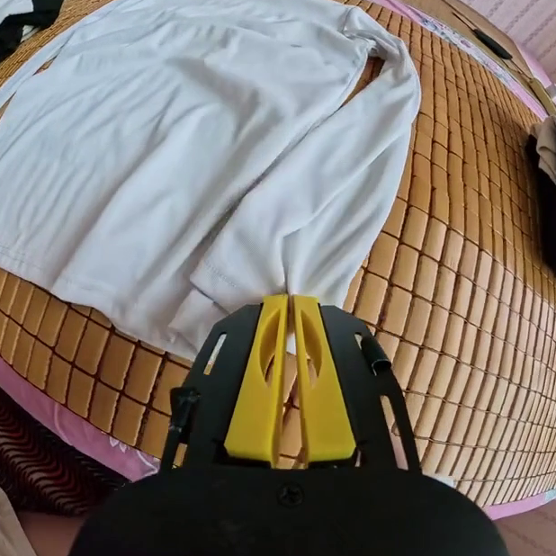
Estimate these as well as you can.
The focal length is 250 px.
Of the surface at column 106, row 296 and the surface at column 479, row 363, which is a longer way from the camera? the surface at column 479, row 363
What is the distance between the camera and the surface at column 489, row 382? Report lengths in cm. 20.2cm
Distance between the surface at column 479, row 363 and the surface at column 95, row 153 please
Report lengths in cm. 44.1cm
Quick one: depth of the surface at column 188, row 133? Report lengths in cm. 20.0cm
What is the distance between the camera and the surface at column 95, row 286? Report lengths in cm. 17.4cm
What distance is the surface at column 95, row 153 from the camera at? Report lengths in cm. 19.3cm
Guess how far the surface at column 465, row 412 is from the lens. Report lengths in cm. 19.4cm
